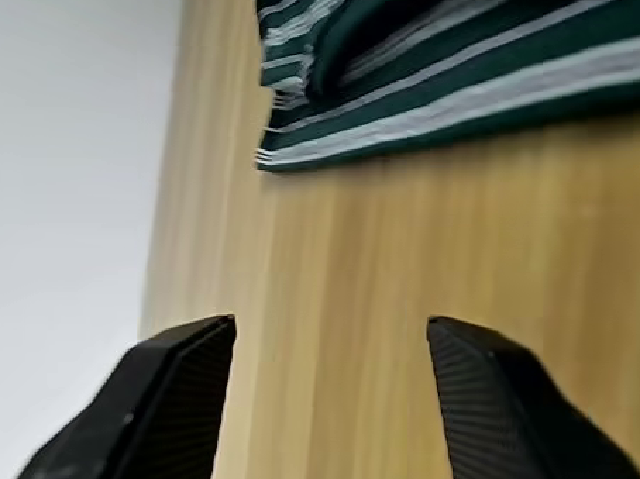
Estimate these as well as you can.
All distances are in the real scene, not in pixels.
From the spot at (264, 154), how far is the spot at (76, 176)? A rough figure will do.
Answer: around 435 mm
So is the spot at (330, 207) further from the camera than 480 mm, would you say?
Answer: no
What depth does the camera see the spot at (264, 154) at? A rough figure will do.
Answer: around 319 mm
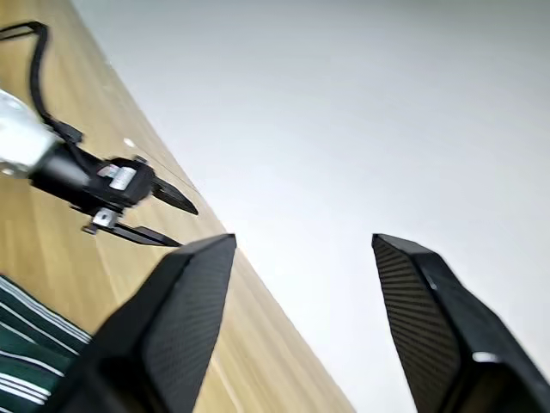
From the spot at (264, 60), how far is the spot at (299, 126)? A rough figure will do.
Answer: around 290 mm
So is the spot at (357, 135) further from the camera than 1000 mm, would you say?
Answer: no
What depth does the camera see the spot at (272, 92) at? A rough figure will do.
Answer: around 870 mm
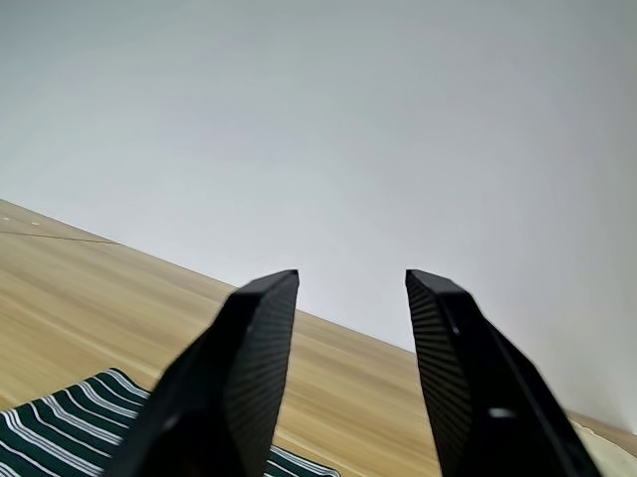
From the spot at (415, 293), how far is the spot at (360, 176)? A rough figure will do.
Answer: around 580 mm
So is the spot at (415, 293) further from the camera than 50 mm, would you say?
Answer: yes
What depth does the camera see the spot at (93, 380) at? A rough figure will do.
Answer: around 325 mm
